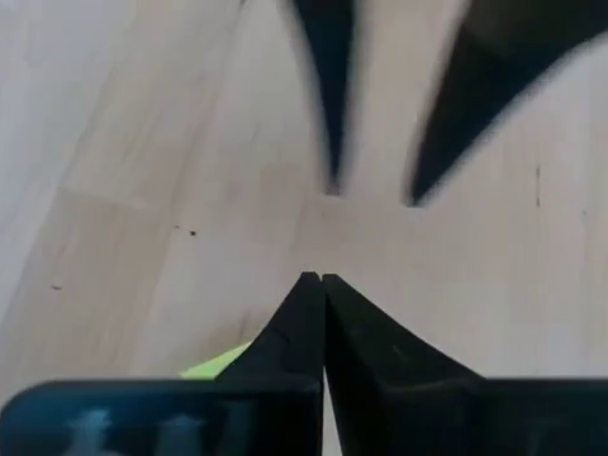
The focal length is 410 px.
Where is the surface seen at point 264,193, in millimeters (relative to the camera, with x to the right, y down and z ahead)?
(-17, -15, 171)

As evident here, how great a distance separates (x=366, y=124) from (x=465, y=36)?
0.078 meters

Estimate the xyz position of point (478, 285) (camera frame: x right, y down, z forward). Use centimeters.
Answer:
(7.6, 2.5, 18.3)

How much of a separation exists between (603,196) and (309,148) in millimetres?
154

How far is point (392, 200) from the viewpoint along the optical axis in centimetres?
18.4

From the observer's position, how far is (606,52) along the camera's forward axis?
24.1 centimetres

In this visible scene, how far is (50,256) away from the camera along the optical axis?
14.5cm

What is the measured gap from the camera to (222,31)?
7.32 inches

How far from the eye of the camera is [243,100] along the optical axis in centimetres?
17.9

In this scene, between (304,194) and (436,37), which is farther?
(436,37)

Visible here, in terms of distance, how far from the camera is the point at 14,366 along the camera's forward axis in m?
0.133

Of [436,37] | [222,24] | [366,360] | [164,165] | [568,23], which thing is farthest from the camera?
[436,37]

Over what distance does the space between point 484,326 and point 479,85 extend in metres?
0.114

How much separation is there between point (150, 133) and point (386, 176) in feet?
0.341

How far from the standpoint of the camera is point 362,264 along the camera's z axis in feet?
0.568

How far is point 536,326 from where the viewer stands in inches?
7.28

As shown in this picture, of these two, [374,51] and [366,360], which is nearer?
[366,360]

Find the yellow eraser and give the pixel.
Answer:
(218, 362)
